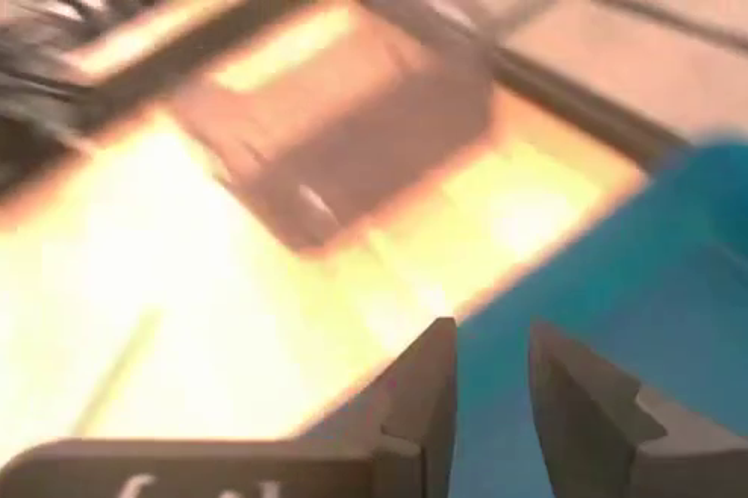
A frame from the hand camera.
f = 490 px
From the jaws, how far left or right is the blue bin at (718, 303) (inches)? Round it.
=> 5 right
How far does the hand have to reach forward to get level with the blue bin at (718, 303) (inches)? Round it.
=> 5
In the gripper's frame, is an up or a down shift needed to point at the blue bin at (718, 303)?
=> down
